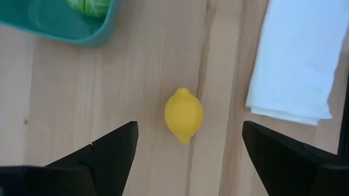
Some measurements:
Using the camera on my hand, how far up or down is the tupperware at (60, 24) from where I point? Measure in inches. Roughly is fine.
Target offset 3 in up.

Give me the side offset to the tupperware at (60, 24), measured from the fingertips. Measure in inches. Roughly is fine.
Roughly 5 in left.

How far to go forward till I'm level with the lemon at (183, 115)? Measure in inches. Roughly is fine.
Around 3 in to go.

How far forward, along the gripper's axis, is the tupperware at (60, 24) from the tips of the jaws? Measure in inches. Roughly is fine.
About 4 in.

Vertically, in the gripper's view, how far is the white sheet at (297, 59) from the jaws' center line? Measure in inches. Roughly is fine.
1 in up in the wrist view.

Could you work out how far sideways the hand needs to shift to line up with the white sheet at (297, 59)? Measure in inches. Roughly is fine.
About 6 in right, I think.

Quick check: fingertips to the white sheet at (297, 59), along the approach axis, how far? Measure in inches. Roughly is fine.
I'd say 6 in.

